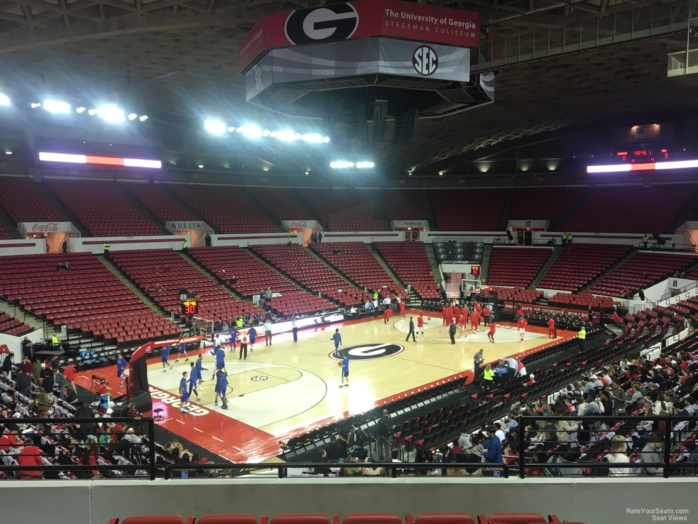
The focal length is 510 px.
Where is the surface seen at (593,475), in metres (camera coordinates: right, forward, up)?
(2.23, 4.61, -1.95)

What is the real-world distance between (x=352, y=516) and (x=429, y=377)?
48.2ft

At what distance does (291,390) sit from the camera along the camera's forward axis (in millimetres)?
16922

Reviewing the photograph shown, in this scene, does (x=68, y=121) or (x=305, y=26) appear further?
(x=68, y=121)

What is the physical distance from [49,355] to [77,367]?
1104 mm

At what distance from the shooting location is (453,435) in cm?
1253

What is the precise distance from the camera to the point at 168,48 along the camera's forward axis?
64.4 feet

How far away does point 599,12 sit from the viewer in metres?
17.8

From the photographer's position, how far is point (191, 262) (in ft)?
102

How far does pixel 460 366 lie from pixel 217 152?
1035 inches

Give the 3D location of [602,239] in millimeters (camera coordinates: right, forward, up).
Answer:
(18905, 37719, 1667)

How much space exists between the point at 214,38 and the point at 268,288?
15605mm

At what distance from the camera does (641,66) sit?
23.5 m

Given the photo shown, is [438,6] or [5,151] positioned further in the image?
[5,151]

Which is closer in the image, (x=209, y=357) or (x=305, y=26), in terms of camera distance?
(x=305, y=26)

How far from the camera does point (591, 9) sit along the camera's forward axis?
712 inches

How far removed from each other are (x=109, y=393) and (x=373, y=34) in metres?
13.8

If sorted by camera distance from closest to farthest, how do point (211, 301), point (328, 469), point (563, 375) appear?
point (328, 469) → point (563, 375) → point (211, 301)

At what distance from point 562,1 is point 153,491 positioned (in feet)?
62.2

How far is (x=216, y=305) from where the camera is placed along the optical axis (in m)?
26.7

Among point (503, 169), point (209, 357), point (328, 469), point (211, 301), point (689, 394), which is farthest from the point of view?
point (503, 169)

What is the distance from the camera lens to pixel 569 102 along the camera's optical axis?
30.6m

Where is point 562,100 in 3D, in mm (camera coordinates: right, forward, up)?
(12678, 30062, 9589)
